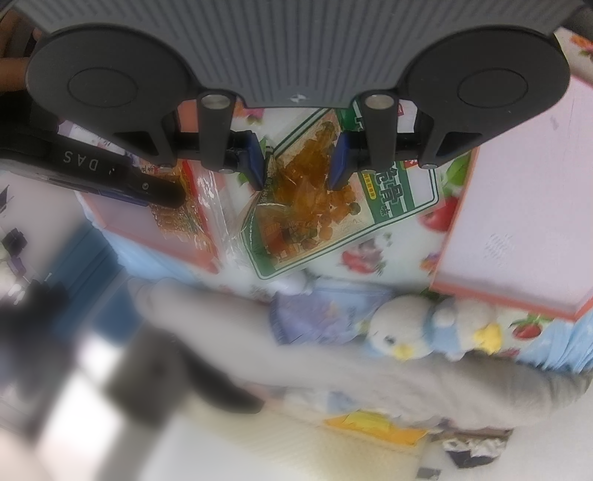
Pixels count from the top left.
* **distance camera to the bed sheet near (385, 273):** 0.457 metres
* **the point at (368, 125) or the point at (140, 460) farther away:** The point at (140, 460)
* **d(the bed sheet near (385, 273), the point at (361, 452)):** 1.664 metres
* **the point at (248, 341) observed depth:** 0.787 metres
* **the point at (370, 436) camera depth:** 1.467 metres
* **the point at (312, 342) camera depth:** 0.595 metres
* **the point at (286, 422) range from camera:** 1.665 metres
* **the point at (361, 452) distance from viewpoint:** 1.439 metres
